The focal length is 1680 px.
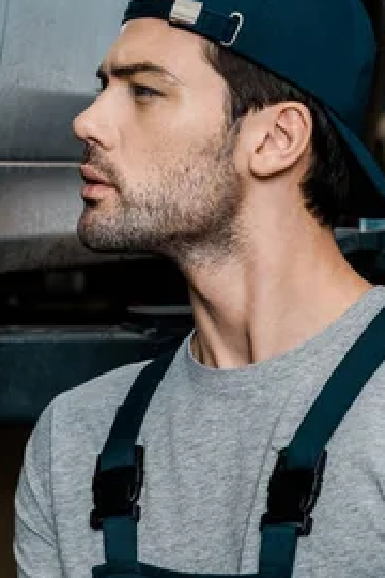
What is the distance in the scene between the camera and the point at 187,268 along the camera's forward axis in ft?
5.63

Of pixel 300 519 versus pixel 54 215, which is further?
pixel 54 215

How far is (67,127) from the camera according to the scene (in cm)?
207

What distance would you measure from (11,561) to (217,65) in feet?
8.92

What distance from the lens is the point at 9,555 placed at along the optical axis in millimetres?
4279

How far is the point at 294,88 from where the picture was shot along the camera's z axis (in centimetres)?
169

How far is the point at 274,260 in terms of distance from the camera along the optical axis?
5.52 feet

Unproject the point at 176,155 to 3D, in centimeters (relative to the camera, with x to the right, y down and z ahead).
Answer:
(-2, -13, 168)

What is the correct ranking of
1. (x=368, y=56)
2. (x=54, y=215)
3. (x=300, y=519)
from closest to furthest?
(x=300, y=519)
(x=368, y=56)
(x=54, y=215)

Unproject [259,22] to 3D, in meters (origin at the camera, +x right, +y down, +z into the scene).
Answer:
(0.07, -0.26, 1.67)

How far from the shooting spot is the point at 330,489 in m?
1.48

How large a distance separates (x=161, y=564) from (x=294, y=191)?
40 centimetres

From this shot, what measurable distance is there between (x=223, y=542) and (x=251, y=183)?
370mm

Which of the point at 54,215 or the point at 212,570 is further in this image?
the point at 54,215

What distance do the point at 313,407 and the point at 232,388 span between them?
155 mm

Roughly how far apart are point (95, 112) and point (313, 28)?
0.76ft

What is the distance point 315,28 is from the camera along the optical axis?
168 cm

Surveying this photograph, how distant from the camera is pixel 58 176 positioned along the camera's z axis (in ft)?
6.82

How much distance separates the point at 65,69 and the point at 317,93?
0.45 m

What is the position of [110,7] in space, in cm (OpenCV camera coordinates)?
(-10, -35, 212)

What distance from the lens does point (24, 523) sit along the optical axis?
1744mm

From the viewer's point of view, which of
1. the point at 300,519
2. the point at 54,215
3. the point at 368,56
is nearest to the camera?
the point at 300,519

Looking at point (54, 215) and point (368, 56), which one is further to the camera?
point (54, 215)
